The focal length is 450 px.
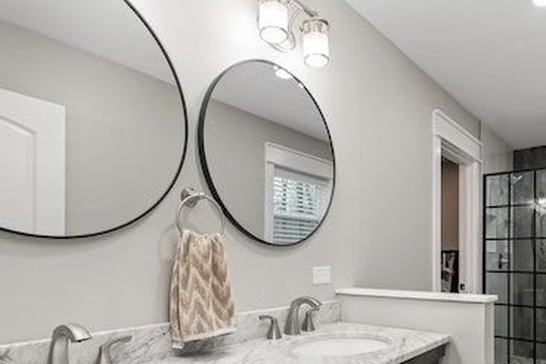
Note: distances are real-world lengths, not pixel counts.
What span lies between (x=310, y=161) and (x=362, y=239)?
565mm

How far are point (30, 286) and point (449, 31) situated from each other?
2.36m

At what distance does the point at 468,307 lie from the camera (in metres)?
1.58

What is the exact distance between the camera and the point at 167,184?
1375 millimetres

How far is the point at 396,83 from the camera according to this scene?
2.67 meters

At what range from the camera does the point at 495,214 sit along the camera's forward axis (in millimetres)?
3870

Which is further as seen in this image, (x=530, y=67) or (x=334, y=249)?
(x=530, y=67)

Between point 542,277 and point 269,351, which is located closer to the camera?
point 269,351

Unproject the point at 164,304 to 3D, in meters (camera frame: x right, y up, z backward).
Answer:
(-0.31, -0.36, -1.35)

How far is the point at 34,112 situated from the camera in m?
1.15

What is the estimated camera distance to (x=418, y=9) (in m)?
2.29

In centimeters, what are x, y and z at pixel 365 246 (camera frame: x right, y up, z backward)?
(48, -33, -224)

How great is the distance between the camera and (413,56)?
282cm

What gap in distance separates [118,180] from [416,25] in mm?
1902

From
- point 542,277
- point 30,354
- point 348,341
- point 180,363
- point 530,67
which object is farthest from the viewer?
point 542,277

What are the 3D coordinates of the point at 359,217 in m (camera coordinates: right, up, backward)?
(0.44, -0.18, -2.21)

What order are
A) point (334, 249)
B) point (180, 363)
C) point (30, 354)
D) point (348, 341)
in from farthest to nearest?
point (334, 249) > point (348, 341) > point (180, 363) > point (30, 354)

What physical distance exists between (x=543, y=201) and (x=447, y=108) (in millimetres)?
1256

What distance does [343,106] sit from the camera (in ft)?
7.16

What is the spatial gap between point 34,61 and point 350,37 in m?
1.55

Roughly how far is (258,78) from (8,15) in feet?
2.69

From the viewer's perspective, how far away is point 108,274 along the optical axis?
1.24 m

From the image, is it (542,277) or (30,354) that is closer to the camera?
(30,354)
